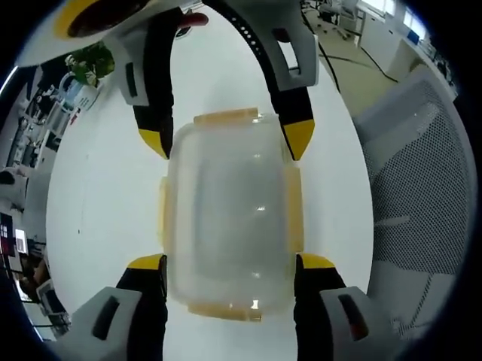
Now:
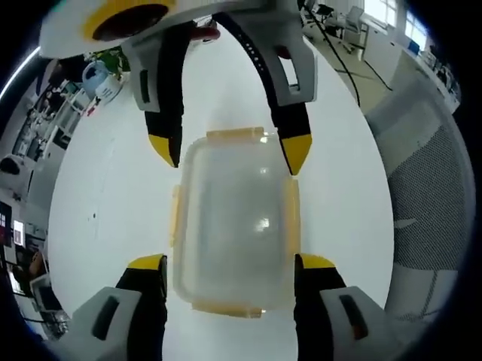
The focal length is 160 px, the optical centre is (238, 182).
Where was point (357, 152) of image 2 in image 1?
[333, 169]
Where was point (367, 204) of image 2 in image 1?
[338, 237]
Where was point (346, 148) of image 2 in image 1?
[317, 165]
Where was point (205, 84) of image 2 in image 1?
hidden
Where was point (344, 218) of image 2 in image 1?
hidden
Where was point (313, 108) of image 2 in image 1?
hidden
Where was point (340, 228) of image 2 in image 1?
hidden
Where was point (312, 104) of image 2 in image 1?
hidden
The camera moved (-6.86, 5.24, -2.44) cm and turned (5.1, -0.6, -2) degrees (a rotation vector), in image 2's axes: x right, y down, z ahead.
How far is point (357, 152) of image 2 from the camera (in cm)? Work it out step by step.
Match in image 1: (333, 169)
Lens distortion: too large to triangulate
Estimated depth ≈ 20.2 cm
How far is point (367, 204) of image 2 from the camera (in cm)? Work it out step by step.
Match in image 1: (338, 237)
Lens distortion: too large to triangulate
Estimated depth ≈ 17.4 cm
